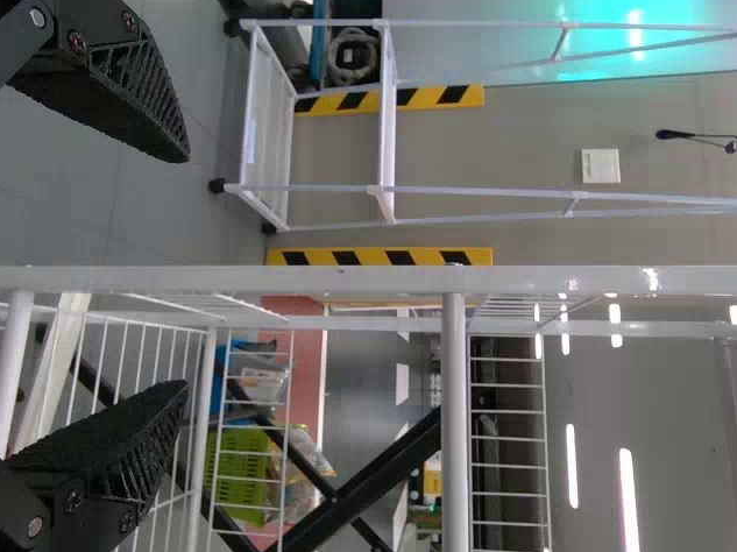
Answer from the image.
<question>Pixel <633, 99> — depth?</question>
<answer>The camera is 1521 mm from pixel <633, 99>.</answer>
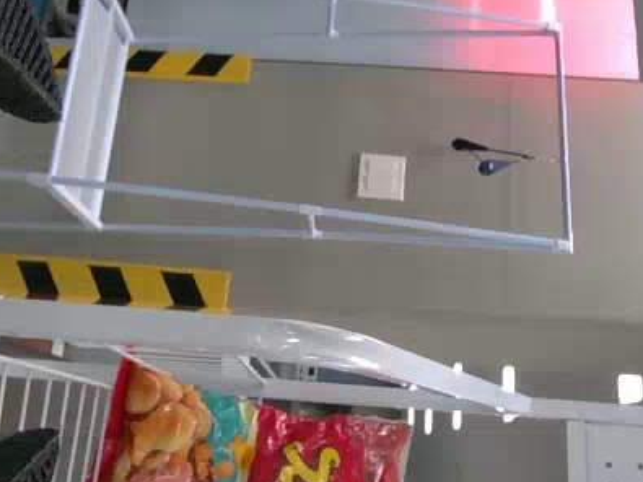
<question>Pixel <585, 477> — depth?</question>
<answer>The camera is 483 mm from pixel <585, 477>.</answer>
